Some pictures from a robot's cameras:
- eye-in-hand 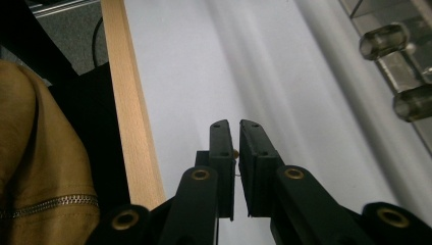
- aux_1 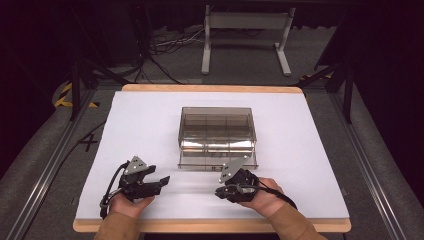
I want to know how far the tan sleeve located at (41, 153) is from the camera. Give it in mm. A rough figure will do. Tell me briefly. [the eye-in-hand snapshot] 197 millimetres from the camera.
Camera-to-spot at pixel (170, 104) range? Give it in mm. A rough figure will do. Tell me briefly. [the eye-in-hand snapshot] Its depth is about 169 millimetres.
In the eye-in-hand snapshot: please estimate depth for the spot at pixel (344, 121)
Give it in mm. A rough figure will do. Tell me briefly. The camera is 156 millimetres from the spot at pixel (344, 121).
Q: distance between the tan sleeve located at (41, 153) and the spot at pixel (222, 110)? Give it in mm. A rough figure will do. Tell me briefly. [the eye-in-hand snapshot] Looks like 169 millimetres.
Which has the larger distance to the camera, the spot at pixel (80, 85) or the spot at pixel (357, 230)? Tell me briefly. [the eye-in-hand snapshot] The spot at pixel (80, 85), it's more distant.
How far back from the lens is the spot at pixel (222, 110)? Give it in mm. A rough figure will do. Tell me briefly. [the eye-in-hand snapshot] The depth is 164 millimetres.
